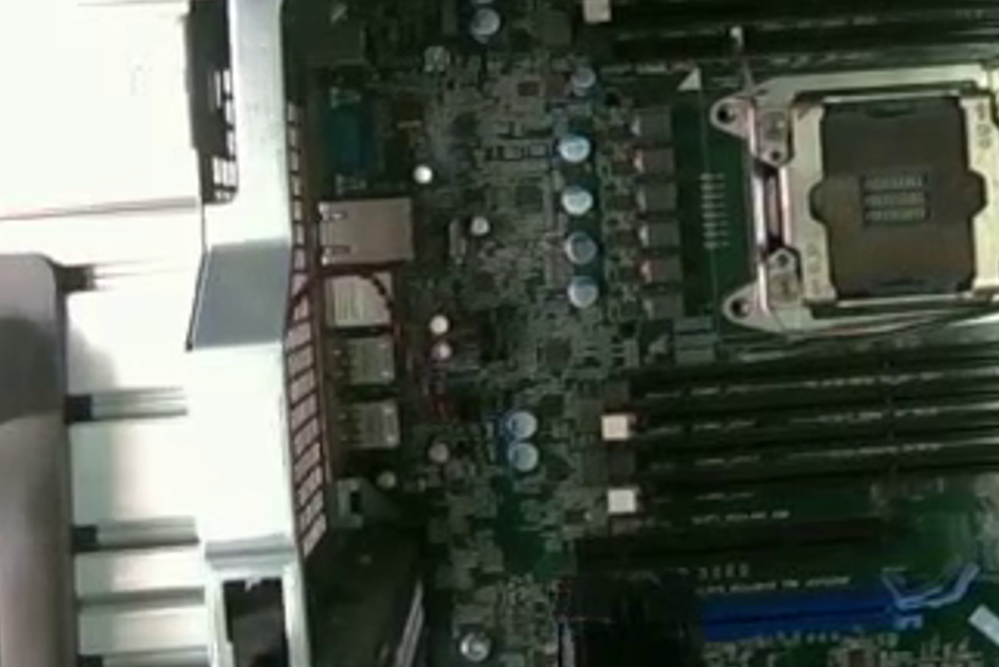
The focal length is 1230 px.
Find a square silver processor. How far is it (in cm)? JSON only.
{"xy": [898, 172], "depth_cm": 35.2}
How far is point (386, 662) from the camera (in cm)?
26.1
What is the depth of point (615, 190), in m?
0.354
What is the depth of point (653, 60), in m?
0.354
